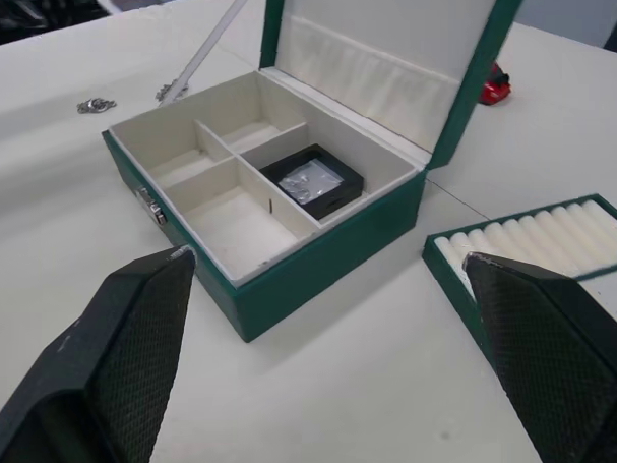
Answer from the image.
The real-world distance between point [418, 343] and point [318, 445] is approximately nine centimetres.
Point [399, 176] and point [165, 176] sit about twenty-two centimetres from each other.
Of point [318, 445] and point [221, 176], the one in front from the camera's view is point [318, 445].
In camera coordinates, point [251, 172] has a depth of thirty-four centimetres.
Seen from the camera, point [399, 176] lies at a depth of thirty-one centimetres.
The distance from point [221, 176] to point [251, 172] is three centimetres.
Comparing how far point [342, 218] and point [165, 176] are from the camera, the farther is point [165, 176].
